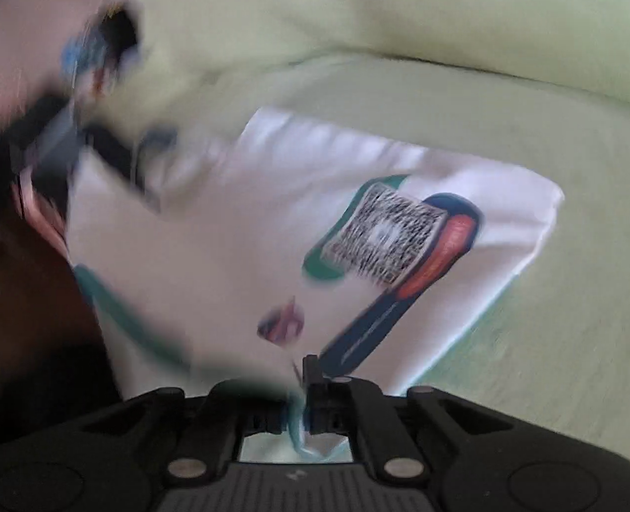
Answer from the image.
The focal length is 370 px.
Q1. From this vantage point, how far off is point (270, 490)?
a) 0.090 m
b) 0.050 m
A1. b

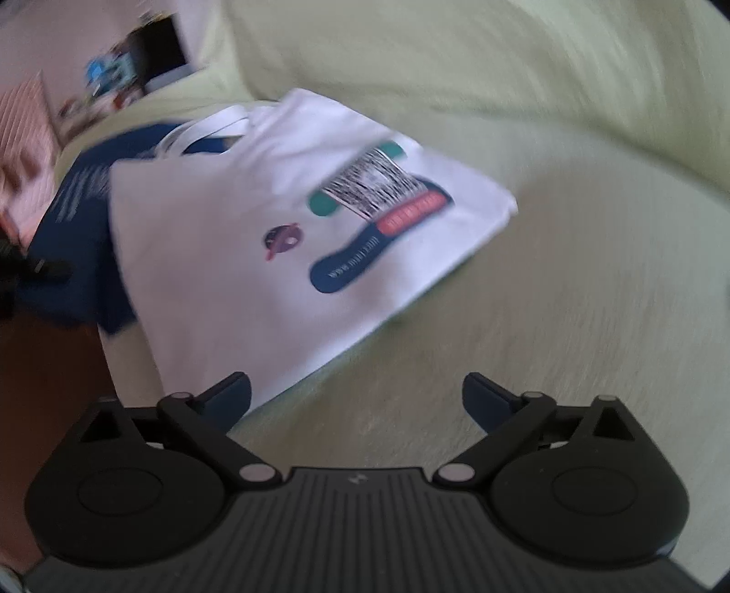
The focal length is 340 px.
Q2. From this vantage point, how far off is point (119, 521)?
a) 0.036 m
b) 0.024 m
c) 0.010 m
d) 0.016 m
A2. a

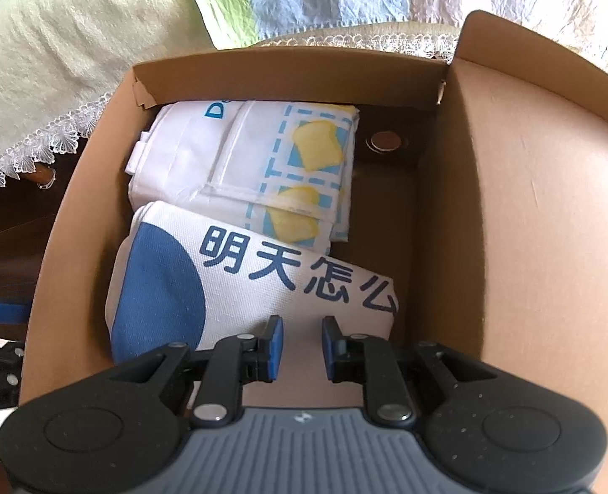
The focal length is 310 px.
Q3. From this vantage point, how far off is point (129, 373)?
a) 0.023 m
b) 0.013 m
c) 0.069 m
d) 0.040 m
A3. c

